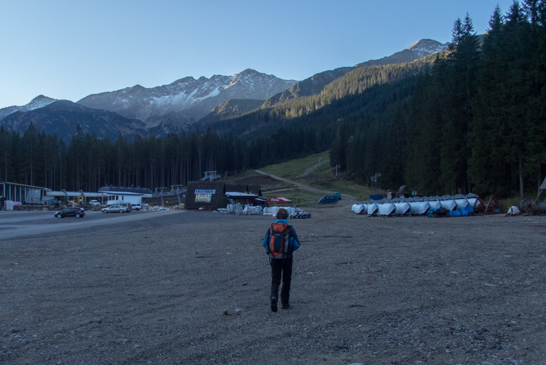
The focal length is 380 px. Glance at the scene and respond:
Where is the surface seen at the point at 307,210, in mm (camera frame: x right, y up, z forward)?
(4651, -3832, 52849)

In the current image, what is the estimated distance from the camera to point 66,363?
14.8 feet

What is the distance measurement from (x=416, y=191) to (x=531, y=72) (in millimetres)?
25022

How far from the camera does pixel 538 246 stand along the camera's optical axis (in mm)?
13520

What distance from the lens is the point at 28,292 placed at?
27.0 feet

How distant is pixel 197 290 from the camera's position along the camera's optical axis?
336 inches

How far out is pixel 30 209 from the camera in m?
69.5

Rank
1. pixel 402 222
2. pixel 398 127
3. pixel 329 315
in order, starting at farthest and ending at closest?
pixel 398 127 → pixel 402 222 → pixel 329 315

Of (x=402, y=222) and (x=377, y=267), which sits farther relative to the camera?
(x=402, y=222)

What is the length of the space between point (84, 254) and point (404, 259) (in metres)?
11.1

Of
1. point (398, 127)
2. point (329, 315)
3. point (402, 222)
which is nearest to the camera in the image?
point (329, 315)

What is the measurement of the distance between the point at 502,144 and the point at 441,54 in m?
26.8

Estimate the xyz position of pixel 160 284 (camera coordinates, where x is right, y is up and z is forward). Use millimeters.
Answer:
(-2755, -2489, 9211)

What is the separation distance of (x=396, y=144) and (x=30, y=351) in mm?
67851

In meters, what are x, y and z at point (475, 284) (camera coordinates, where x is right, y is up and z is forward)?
(4.42, -2.25, 8.70)

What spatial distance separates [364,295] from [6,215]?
4897 cm

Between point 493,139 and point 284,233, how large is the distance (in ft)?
112

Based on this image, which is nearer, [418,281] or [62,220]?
[418,281]

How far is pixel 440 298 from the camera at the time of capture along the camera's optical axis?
7665 millimetres

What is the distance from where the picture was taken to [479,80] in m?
38.0

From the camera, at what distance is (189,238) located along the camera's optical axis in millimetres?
19805

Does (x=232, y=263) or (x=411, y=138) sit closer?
(x=232, y=263)

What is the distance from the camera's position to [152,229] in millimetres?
25571
